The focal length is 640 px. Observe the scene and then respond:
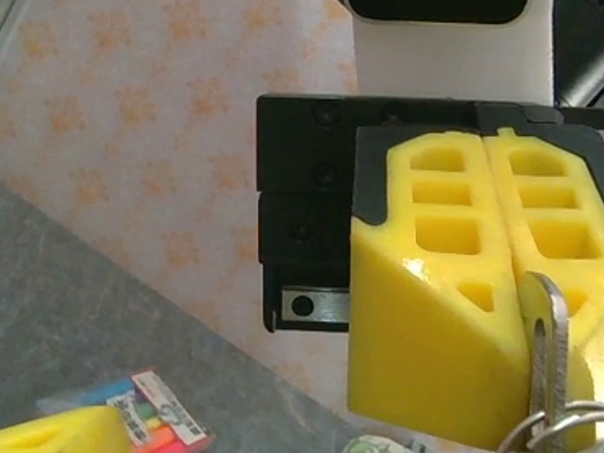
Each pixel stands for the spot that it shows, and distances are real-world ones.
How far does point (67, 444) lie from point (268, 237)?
0.284 ft

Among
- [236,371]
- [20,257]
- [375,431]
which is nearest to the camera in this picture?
[20,257]

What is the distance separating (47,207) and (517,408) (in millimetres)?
861

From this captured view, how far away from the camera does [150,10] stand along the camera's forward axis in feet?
2.52

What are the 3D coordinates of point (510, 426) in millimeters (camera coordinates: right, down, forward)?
(28, 26, 83)

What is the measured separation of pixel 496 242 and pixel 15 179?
86.5 cm

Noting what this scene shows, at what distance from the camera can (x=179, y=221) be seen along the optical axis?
831 millimetres

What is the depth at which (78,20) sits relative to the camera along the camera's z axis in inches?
31.08

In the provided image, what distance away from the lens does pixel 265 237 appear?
162 mm

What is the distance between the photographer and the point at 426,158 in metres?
0.12

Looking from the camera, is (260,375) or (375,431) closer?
(260,375)

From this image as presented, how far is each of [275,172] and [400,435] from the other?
0.75 metres

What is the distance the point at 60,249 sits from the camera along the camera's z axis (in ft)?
2.49

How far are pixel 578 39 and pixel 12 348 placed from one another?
0.55 metres

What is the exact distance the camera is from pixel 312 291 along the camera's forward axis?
0.566 feet

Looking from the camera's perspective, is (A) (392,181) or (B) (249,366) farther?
(B) (249,366)

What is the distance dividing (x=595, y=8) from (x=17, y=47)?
2.524ft

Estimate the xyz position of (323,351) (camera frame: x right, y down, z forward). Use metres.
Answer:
(0.030, 0.160, 0.835)

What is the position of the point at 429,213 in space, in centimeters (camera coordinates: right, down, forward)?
(2.1, -0.2, 10.6)

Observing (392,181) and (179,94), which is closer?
(392,181)

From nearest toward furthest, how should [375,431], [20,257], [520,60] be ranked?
1. [520,60]
2. [20,257]
3. [375,431]

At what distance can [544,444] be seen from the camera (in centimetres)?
7.8

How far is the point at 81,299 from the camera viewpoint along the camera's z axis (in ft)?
2.31
